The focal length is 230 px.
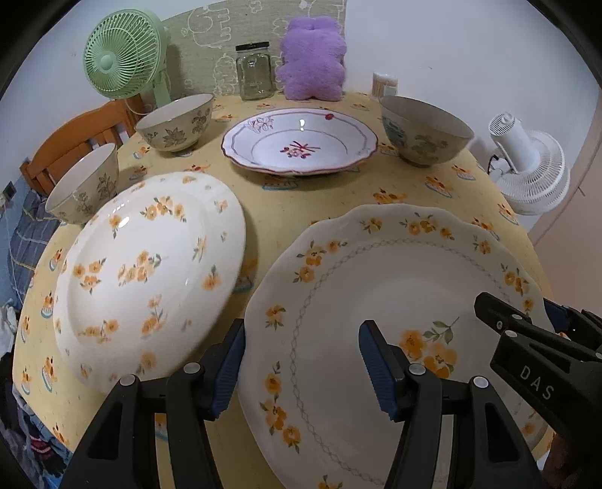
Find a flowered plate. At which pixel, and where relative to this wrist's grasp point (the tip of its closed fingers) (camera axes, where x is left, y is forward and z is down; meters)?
(151,275), offset (0.126, 0.032, -0.024)

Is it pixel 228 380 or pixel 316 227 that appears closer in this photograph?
pixel 228 380

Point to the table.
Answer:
(301, 196)

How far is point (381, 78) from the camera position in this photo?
0.352 m

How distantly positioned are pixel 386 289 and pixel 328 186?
0.412 ft

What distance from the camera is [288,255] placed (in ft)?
0.458

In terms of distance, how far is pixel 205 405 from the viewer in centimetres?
6.1

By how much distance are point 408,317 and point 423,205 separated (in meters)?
0.131

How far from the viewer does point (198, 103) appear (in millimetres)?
274

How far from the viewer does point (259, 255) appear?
178 millimetres

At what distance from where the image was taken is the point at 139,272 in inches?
6.44

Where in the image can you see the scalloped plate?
[395, 301]

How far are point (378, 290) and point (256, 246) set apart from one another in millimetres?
99

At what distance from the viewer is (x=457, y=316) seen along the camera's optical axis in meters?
0.135

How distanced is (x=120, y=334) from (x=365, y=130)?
1.070ft

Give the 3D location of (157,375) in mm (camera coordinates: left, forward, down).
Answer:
(79, 96, 61)

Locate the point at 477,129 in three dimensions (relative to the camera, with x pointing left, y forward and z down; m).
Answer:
(-0.536, 0.470, -0.410)

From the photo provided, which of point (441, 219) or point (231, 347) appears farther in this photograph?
point (441, 219)

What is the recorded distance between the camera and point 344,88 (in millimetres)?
448
